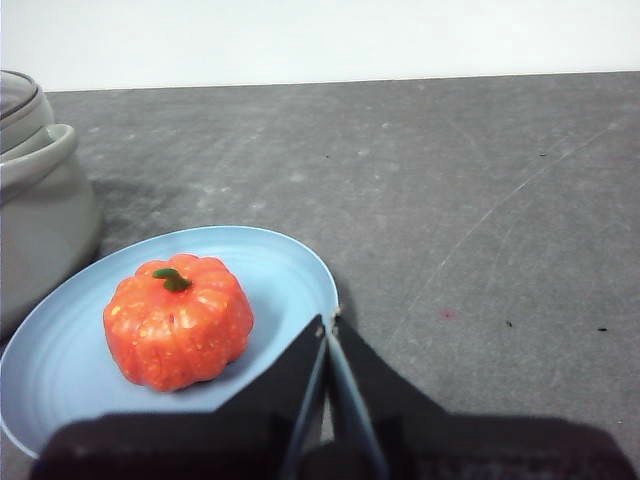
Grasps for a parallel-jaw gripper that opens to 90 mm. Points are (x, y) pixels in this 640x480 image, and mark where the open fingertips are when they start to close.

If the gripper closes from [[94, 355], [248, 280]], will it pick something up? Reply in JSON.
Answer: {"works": true}

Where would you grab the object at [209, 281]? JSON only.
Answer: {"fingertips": [[93, 348], [251, 284]]}

